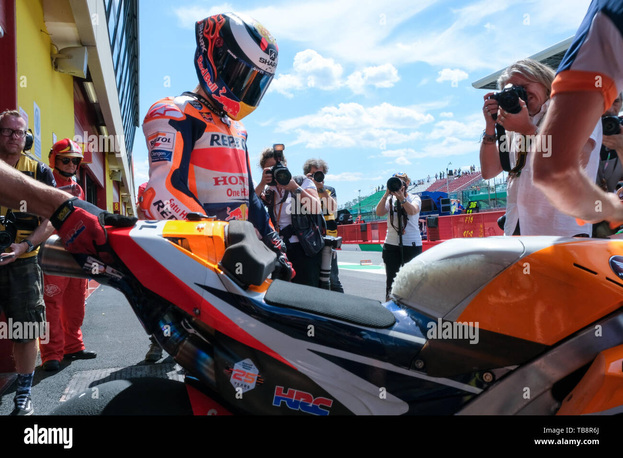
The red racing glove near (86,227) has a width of 14 cm.
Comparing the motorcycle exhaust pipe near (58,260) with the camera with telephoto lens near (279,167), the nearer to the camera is the motorcycle exhaust pipe.
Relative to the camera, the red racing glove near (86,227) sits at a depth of 129 cm.
